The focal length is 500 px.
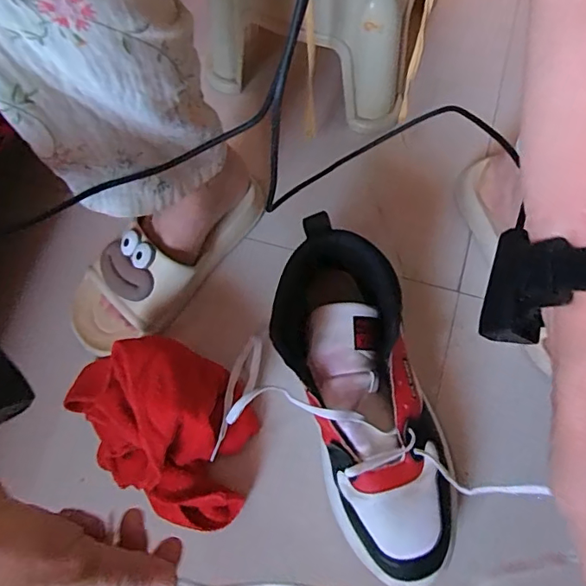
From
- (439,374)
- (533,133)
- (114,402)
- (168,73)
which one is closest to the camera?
(533,133)

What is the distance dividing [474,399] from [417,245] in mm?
179

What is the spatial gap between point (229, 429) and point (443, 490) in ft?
0.644

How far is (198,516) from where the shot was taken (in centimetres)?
46.0

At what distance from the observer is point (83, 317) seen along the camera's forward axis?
0.522 metres

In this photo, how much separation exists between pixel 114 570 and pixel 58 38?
25.0cm

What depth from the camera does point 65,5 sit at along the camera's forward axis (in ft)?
0.701

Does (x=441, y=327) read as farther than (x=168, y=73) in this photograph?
Yes

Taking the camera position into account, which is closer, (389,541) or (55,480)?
(389,541)

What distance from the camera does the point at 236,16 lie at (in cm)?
54.7

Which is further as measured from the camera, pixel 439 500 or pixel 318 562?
pixel 318 562

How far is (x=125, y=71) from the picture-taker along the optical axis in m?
0.267

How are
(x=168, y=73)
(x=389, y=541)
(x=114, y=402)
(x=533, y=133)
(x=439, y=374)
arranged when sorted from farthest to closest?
(x=439, y=374) > (x=114, y=402) > (x=389, y=541) > (x=168, y=73) > (x=533, y=133)

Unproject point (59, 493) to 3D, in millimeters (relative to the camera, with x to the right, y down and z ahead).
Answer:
(-226, 193, 481)

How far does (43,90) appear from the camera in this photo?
264 millimetres

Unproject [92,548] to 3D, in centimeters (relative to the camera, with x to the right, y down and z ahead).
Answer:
(-9.5, 12.1, 23.7)

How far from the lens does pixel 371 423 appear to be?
42.0 centimetres

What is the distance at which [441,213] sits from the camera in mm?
572

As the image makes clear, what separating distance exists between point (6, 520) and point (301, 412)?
314 mm

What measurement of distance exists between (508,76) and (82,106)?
52.4cm

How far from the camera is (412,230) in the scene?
57.2 cm

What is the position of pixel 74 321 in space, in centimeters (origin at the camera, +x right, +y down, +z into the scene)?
(-22.9, 2.9, 52.4)

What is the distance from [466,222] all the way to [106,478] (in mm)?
469
